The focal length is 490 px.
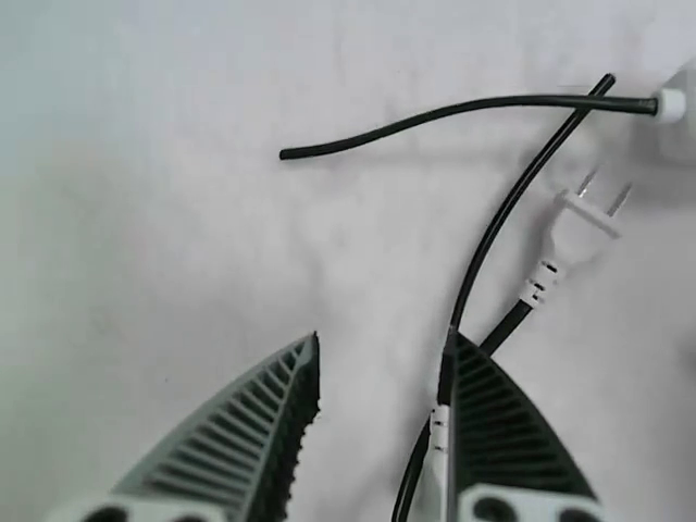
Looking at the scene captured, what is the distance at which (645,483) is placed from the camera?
15.7cm

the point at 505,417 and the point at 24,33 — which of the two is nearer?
the point at 505,417

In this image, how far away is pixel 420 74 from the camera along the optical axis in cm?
18.9

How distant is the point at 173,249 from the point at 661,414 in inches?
7.21

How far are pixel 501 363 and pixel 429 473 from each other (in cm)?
4.4

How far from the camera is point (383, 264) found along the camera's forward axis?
0.181 metres

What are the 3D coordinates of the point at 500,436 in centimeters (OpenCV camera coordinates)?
(2.8, 3.3, 9.2)

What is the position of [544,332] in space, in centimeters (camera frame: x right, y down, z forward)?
(6.7, 2.4, 16.9)

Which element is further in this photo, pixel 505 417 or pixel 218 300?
pixel 218 300

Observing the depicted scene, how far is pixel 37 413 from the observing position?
0.194 meters

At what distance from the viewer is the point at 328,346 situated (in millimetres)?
179

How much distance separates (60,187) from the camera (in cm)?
20.8

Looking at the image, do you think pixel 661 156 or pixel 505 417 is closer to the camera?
pixel 505 417

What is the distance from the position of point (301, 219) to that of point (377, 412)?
0.077m

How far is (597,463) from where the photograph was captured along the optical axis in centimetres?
16.0

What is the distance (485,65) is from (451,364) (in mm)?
124

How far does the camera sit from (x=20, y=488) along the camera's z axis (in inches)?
7.50
